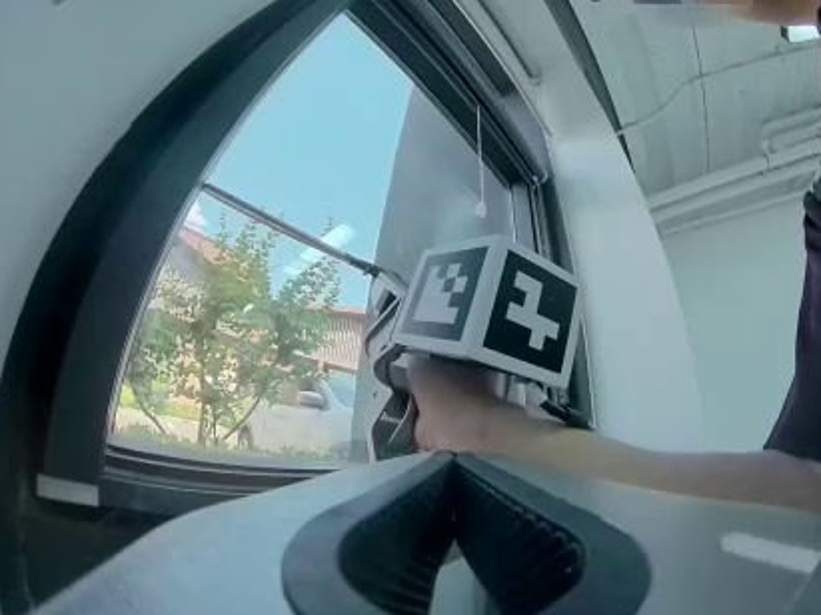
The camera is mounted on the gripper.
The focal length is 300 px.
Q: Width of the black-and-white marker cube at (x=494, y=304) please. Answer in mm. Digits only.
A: 62
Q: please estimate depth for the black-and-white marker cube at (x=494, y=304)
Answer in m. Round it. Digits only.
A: 0.14
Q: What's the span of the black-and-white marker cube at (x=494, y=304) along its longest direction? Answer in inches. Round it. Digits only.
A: 4
